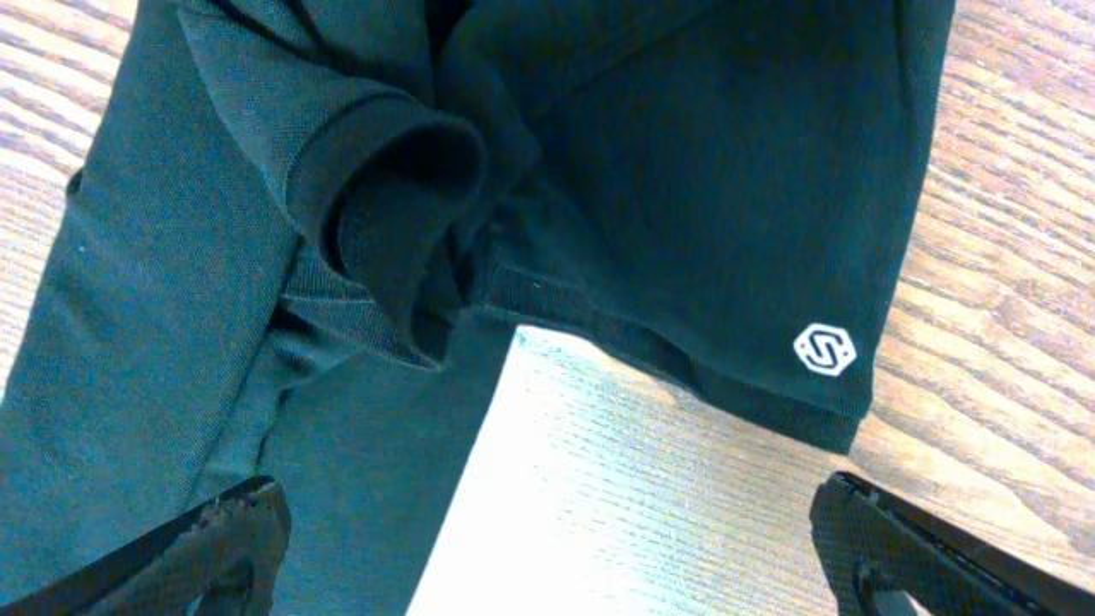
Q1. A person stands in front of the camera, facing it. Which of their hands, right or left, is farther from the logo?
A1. Right

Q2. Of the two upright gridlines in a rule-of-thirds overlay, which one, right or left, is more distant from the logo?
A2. Left

